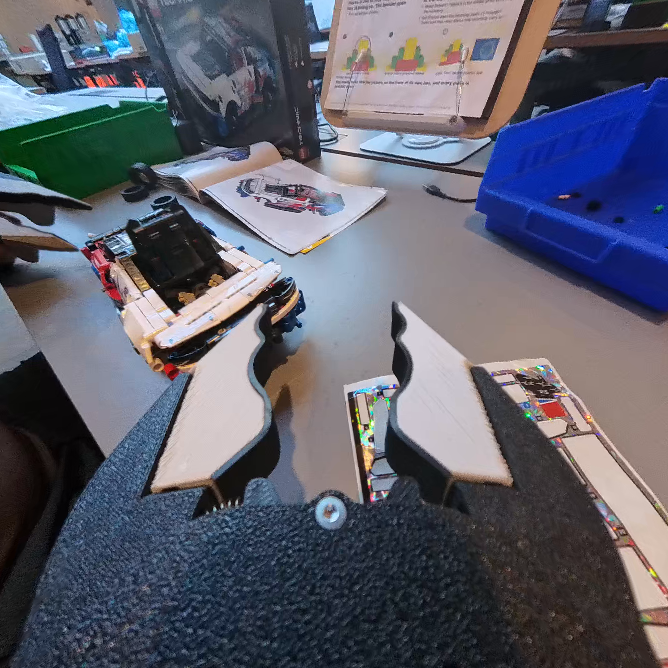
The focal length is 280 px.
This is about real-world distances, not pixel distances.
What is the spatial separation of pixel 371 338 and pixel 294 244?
0.621 ft

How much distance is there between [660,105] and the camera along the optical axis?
0.35 metres

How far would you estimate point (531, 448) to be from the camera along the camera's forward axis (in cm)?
6.8

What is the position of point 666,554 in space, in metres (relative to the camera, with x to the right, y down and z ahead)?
(0.163, 0.108, 0.137)

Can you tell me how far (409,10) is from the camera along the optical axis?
42.1cm

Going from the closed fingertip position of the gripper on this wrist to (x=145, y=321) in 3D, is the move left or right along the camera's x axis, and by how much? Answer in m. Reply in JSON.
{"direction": "left", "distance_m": 0.133}

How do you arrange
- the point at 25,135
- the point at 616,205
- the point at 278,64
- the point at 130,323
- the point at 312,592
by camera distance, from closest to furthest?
the point at 312,592, the point at 130,323, the point at 616,205, the point at 278,64, the point at 25,135

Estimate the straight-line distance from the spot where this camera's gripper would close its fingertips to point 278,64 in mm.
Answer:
526

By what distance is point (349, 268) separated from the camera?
325mm

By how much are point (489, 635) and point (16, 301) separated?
516 millimetres

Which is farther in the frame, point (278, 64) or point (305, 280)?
point (278, 64)

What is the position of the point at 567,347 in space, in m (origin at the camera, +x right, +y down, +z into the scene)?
(0.188, 0.011, 0.226)

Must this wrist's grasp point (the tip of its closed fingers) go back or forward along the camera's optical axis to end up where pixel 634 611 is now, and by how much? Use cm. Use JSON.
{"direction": "back", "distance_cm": 10.9}

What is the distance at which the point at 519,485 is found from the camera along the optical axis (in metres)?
0.06

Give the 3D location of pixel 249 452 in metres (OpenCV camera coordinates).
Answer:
(-0.020, 0.028, 0.066)

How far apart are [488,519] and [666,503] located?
190mm

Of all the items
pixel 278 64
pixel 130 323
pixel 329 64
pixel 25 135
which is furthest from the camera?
pixel 25 135

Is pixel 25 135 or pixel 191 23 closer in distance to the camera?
pixel 191 23

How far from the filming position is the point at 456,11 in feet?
1.29

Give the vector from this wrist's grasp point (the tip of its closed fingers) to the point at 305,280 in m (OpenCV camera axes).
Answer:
(-0.032, -0.046, 0.164)

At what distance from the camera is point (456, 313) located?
0.26m

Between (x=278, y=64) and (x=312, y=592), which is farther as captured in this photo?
(x=278, y=64)

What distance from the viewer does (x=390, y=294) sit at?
28.8cm

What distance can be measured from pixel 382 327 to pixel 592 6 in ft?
5.94

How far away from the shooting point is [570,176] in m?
0.37

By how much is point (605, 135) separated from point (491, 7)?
0.748ft

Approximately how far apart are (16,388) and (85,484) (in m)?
0.21
